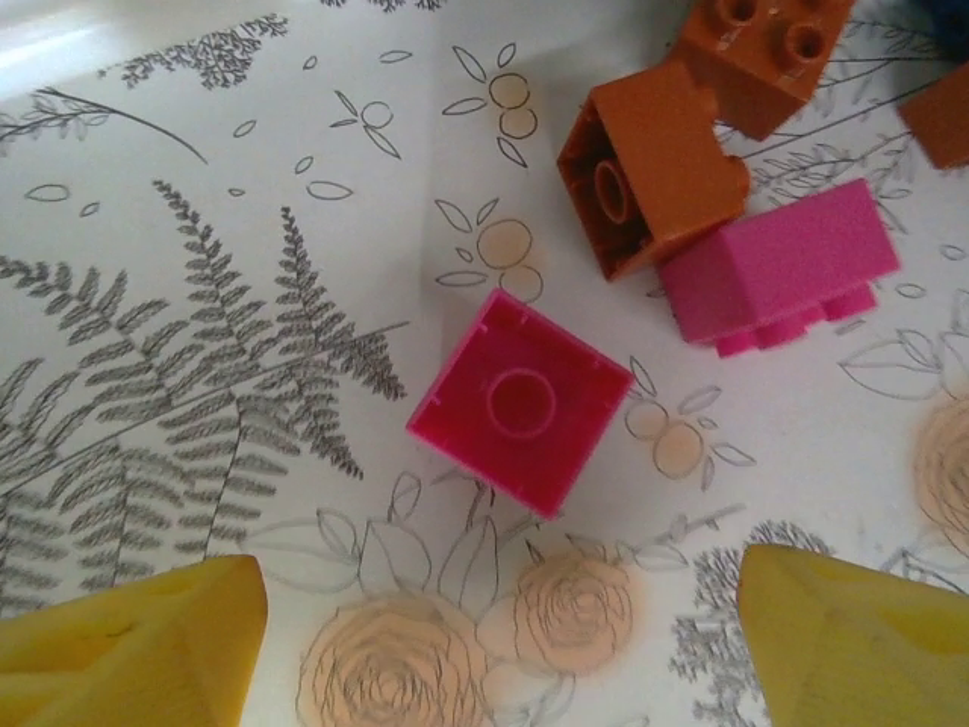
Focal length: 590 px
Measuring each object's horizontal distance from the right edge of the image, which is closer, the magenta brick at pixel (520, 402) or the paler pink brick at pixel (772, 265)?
the paler pink brick
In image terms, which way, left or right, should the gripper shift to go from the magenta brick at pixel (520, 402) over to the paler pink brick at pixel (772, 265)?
right
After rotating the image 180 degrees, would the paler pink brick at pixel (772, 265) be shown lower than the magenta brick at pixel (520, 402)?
yes
